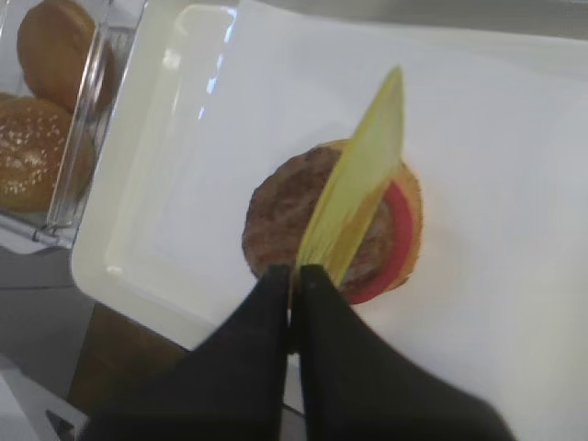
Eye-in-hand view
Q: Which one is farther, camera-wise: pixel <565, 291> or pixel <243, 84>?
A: pixel <243, 84>
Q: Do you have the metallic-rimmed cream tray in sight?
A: yep
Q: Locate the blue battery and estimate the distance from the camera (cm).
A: not in view
